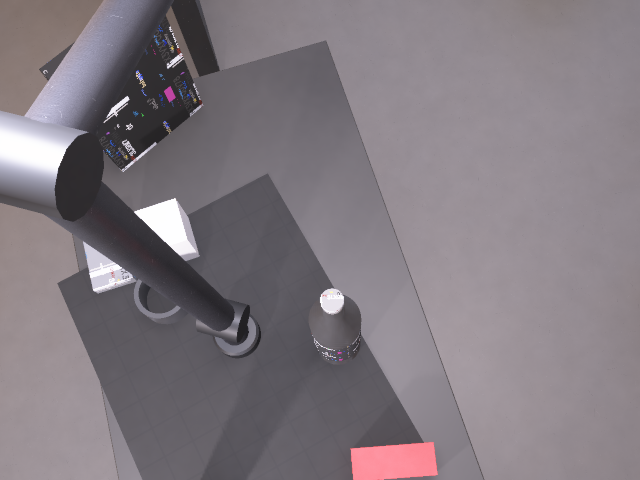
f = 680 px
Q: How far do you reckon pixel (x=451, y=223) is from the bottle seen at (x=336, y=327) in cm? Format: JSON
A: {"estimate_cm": 123.3}
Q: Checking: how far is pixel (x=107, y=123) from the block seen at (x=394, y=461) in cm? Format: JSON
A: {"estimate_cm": 71.7}
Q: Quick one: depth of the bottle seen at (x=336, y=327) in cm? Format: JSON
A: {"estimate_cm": 93.0}
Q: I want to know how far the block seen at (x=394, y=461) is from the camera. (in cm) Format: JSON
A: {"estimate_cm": 102.3}
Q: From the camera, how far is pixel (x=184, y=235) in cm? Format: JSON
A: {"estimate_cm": 112.6}
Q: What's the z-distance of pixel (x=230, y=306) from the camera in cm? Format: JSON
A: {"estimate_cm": 98.0}
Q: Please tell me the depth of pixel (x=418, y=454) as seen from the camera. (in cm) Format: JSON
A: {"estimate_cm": 102.4}
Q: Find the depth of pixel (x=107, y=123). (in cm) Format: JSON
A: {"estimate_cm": 114.0}
